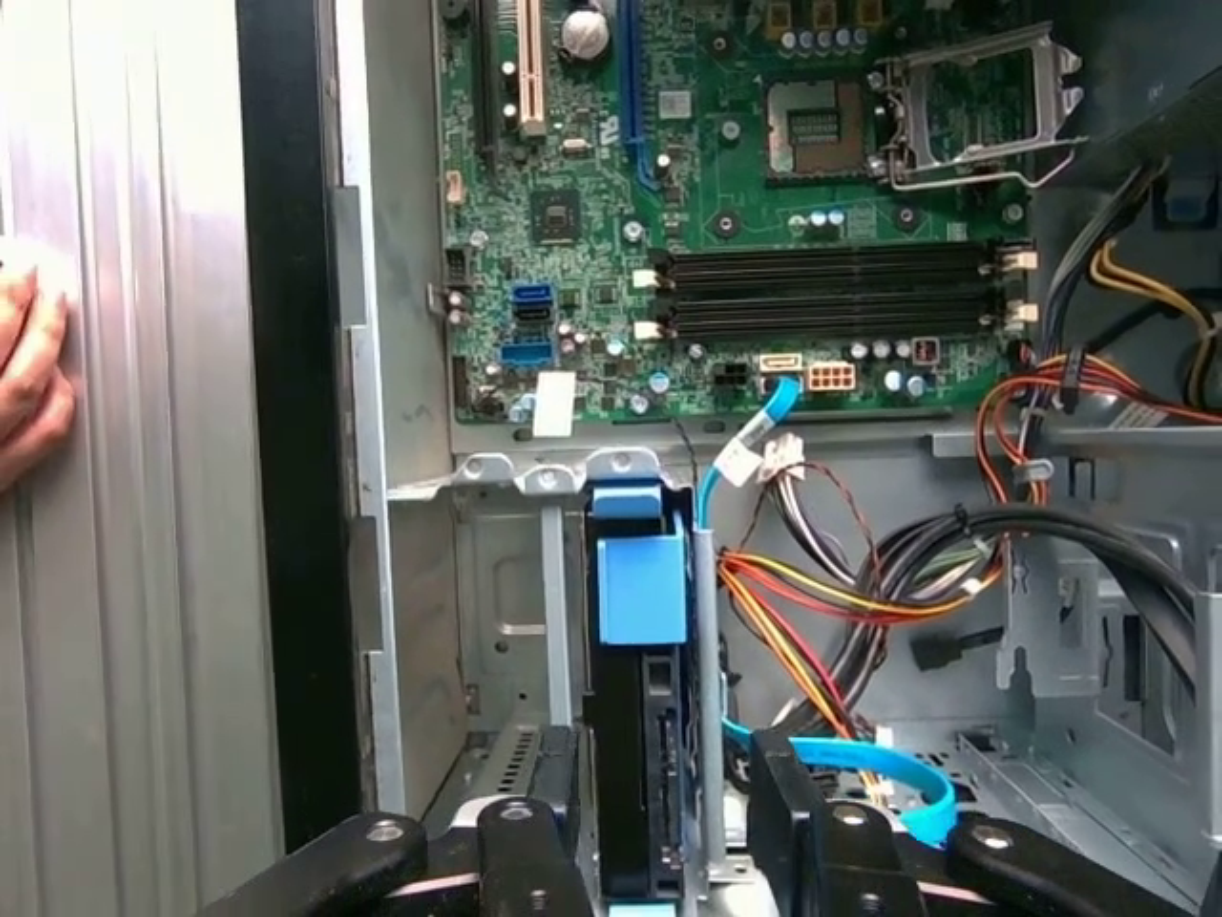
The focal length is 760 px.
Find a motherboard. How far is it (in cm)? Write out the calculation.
Position in the image: (711, 199)
Endpoints: (445, 212), (1026, 212)
Apparent span = 1026 - 445 = 581 px
Actual span ≈ 24.3 cm
Depth = focal length * actual span / apparent span = 760 * 24.3 / 581 = 31.8 cm
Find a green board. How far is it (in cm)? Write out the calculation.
Position in the image: (541, 218)
Endpoints: (447, 212), (1022, 202)
Apparent span = sqrt((1022 - 447)^2 + (212 - 202)^2) = 575 px
Actual span ≈ 24.0 cm
Depth = focal length * actual span / apparent span = 760 * 24.0 / 575 = 31.7 cm
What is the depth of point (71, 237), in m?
0.349
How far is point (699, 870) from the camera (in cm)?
19.7
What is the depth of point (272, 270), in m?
0.167
